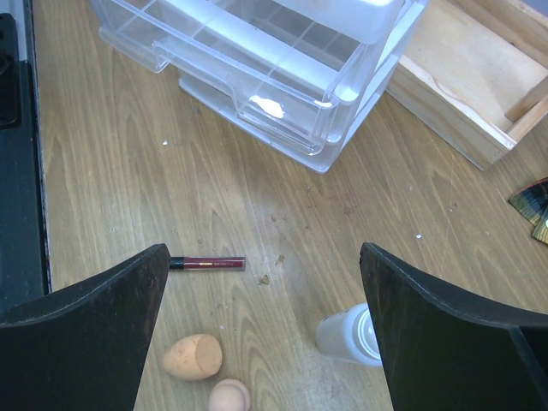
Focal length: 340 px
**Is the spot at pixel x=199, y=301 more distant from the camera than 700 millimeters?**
Nope.

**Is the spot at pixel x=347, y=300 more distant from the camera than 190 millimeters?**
Yep.

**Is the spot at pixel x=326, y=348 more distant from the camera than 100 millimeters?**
Yep.

